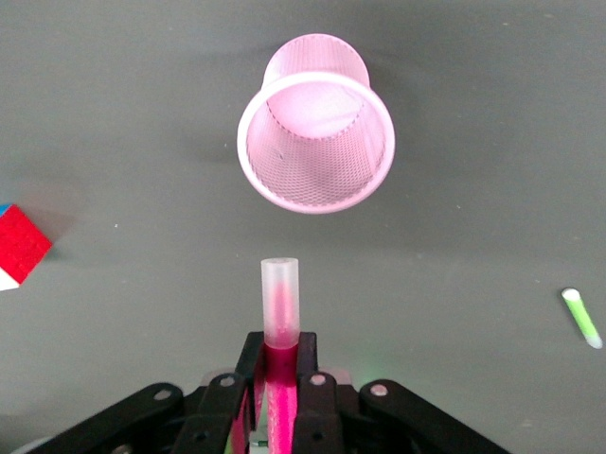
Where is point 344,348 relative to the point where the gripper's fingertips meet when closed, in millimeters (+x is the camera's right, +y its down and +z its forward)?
(65, 105, 356)

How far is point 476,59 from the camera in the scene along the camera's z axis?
268 mm

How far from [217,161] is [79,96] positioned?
11.8cm

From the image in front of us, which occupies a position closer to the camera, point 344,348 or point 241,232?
point 241,232

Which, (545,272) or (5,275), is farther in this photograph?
(545,272)

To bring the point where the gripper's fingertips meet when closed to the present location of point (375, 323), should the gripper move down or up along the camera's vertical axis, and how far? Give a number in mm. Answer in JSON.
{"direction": "down", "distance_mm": 58}

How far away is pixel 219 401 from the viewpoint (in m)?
0.107

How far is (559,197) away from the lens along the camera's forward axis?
344mm

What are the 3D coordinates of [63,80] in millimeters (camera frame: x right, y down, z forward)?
(-189, -117, 284)

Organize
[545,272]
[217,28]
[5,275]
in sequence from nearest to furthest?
[217,28], [5,275], [545,272]

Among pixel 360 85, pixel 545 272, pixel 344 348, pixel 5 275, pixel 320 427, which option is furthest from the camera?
pixel 344 348

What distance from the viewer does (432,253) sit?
395mm

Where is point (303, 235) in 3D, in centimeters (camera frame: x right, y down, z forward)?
(-0.3, 0.5, 38.5)

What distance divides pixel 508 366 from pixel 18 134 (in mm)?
663

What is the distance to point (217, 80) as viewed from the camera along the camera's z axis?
28.2cm

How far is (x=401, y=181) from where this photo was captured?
0.338 m

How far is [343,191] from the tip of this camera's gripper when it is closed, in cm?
12.2

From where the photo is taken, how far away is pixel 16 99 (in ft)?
0.965

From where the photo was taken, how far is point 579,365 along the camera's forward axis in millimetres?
538

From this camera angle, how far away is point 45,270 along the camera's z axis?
428 mm

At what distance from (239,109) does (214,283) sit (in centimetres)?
22.0

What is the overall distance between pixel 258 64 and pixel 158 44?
0.242 ft

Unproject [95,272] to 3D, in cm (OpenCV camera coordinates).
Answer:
(-24.8, 4.9, 42.9)

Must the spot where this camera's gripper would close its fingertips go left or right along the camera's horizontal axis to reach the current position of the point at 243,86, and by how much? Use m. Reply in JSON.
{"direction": "left", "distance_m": 0.038}

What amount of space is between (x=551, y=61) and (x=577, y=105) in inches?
1.87

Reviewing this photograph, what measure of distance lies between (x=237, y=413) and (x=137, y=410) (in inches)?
1.10

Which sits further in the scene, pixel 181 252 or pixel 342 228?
pixel 181 252
